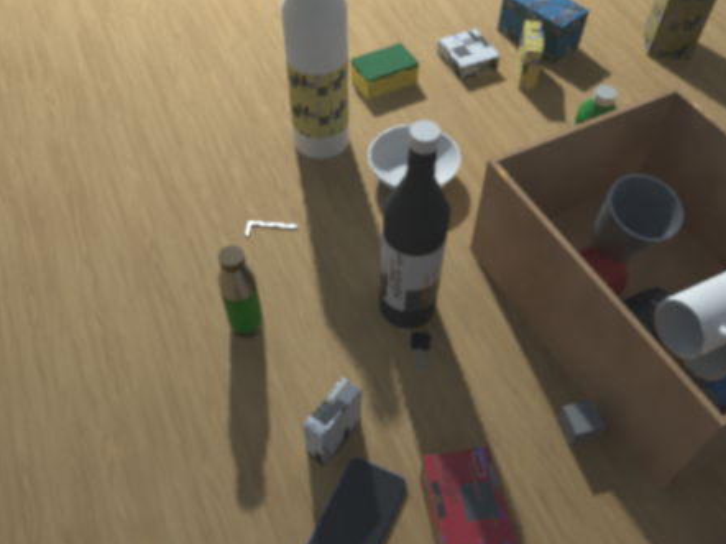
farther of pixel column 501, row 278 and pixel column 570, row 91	pixel column 570, row 91
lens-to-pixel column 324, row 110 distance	1052 mm
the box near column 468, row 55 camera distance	1236 mm
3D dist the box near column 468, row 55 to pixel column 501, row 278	466 mm
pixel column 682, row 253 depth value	1009 mm
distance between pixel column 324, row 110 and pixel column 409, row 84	238 mm
